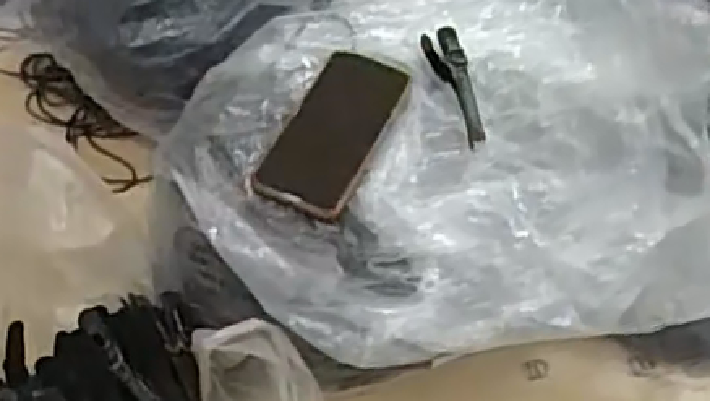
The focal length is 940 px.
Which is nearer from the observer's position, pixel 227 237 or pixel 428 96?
pixel 227 237

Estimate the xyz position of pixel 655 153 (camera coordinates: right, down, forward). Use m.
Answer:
(0.229, -0.036, 0.733)

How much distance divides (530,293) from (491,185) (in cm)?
9.2

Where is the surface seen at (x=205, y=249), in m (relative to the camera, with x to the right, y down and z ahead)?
(-0.121, 0.039, 0.747)

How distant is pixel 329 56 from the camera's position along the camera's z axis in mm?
829

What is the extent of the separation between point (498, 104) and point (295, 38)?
0.189 m

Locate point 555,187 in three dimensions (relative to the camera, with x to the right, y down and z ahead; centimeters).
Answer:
(15.7, -1.0, 75.0)

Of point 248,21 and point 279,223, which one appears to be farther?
point 248,21

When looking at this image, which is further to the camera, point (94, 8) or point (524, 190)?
point (94, 8)

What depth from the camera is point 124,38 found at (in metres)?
0.877

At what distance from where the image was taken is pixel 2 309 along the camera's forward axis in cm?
78.6

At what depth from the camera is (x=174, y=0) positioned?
0.895 m

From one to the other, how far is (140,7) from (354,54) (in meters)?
0.215

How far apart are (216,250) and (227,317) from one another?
0.069 meters

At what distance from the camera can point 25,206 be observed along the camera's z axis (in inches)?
30.67

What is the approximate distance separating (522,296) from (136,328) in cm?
30.2

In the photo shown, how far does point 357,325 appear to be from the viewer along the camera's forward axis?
2.278 feet

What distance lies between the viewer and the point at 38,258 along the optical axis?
784 mm

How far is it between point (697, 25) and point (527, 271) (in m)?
0.393

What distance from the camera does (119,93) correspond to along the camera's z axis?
3.106ft

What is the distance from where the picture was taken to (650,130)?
728 mm
